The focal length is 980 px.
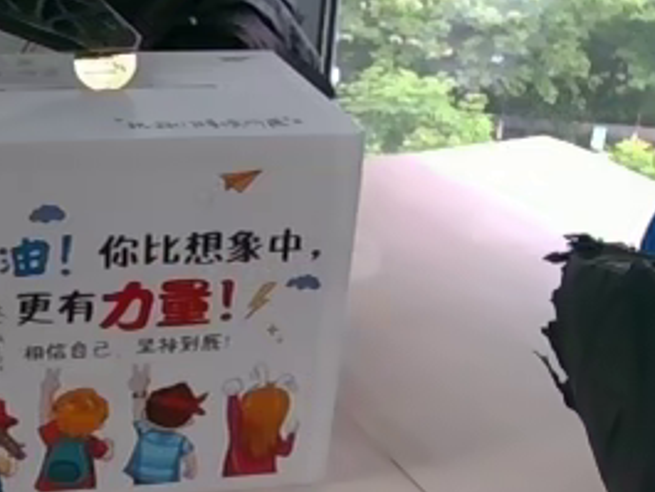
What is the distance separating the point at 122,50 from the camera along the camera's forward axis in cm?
37.1

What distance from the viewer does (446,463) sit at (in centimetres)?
42.8

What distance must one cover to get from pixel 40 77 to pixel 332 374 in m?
0.160

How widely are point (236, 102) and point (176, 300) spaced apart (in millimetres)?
78

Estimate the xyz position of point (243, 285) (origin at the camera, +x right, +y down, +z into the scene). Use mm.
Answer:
(-30, 14, 344)

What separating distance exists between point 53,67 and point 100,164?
0.095 m

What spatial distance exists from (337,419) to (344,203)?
0.132 metres

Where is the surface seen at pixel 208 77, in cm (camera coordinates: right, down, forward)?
(-4.8, -6.8, 39.1)

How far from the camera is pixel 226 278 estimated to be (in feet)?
1.119

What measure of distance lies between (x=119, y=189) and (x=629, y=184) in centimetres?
53.7

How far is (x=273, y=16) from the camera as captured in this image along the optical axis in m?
0.842

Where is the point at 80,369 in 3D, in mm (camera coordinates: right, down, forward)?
(-86, 43, 335)

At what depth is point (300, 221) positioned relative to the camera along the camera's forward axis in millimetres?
344

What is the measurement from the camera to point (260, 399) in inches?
14.32

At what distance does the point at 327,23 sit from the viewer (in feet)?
3.246

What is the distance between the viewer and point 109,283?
327 millimetres

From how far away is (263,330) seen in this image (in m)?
0.353
